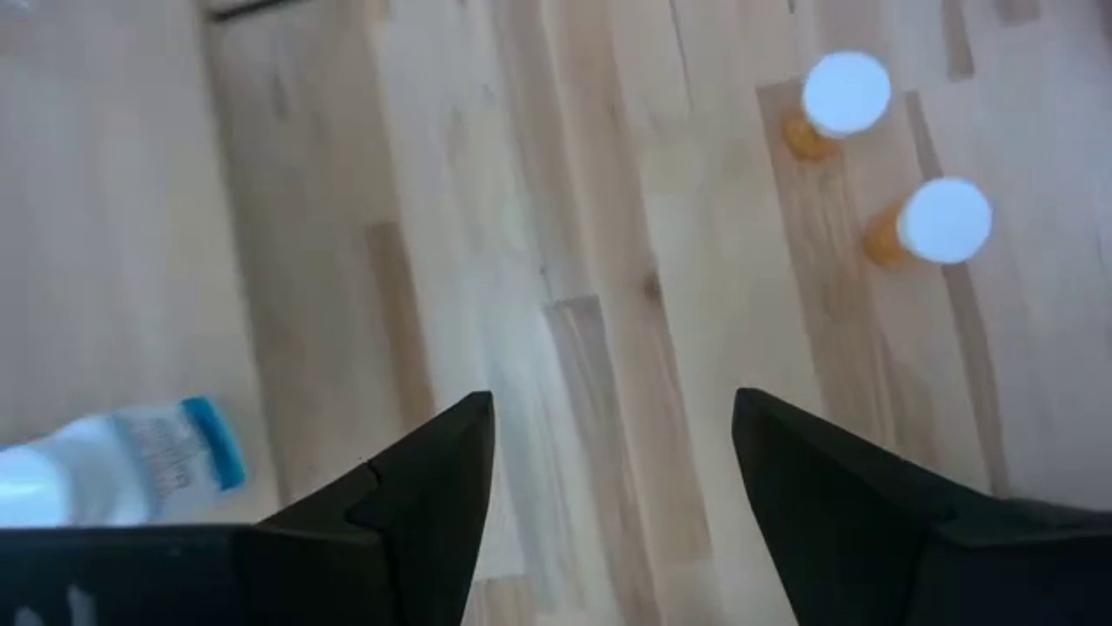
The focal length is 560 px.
Relative to the camera, what is the 3D location of the white bottle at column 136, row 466? Give three values in mm along the axes x right, y down, z forward.
(-160, 55, 210)
